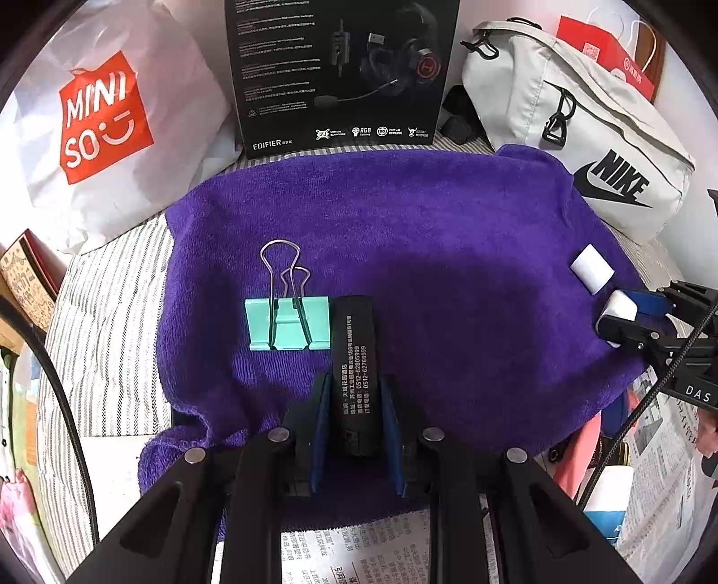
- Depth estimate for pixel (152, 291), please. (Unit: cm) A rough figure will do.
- I'd estimate 16 cm.
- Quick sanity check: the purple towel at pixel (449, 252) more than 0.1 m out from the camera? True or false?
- True
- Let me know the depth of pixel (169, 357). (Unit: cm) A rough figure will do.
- 10 cm, roughly.
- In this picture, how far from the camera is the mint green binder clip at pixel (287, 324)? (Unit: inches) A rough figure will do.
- About 5 in.
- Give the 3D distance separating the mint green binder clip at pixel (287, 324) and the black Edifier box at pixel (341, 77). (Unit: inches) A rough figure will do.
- It comes to 9 in.
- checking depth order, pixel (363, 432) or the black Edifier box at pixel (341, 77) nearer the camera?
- Pixel (363, 432), I think.
